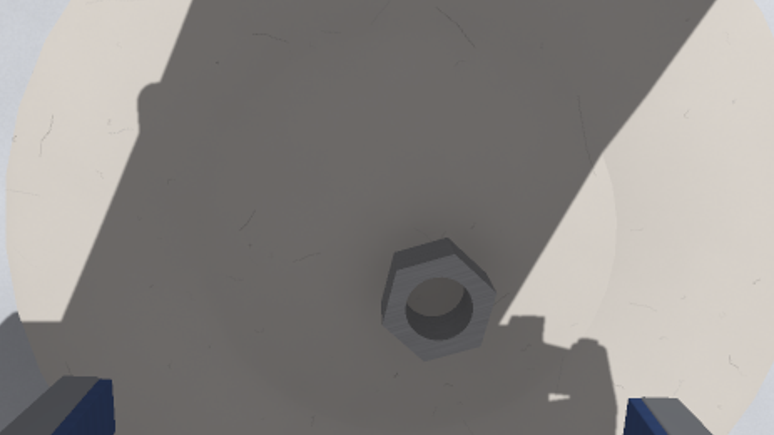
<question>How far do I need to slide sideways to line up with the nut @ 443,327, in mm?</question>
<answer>right: 19 millimeters</answer>
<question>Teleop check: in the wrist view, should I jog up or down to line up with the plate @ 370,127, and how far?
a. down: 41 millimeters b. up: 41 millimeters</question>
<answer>b</answer>
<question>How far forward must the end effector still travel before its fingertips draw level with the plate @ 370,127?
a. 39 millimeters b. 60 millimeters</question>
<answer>b</answer>
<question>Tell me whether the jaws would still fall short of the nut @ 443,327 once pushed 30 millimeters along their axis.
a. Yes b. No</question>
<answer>a</answer>
